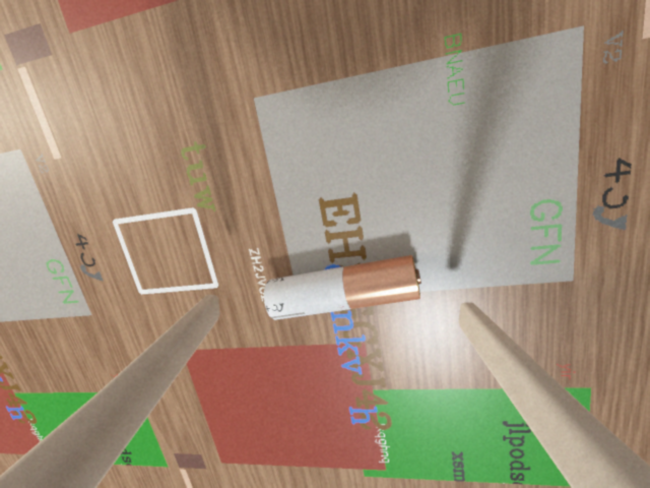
[request] Tell me how far into the scene the battery near (x=343, y=288) sits, measured from the camera. In cm, please. Digits only.
[reply] 14.4
[request] Find the distance between the battery near (x=343, y=288) and pixel (x=265, y=6). In cm, please. Digits only.
[reply] 11.0
[request] Find the distance between pixel (x=282, y=302) and the camera. In cm, please. Digits only.
[reply] 15.1
